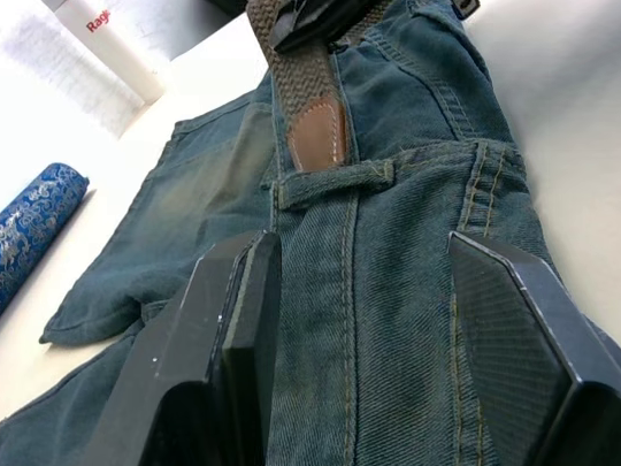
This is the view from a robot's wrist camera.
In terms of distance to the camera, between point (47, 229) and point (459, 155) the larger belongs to point (47, 229).
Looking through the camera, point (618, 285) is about 12.6 centimeters away.
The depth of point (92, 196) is 62.4 centimeters.
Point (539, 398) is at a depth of 6.1 centimeters.
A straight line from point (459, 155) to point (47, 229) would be 54.9 centimeters long.
